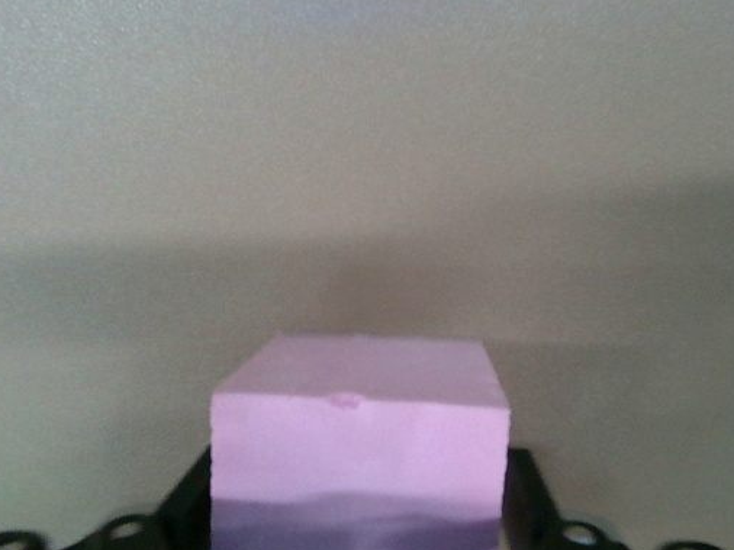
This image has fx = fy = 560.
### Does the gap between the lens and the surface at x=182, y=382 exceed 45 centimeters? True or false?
false

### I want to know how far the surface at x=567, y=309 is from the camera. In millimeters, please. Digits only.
165

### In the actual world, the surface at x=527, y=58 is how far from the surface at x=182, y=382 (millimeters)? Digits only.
142

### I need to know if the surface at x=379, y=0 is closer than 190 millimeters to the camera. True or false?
true

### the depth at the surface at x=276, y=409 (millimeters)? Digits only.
116

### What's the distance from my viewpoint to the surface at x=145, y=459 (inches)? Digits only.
7.6

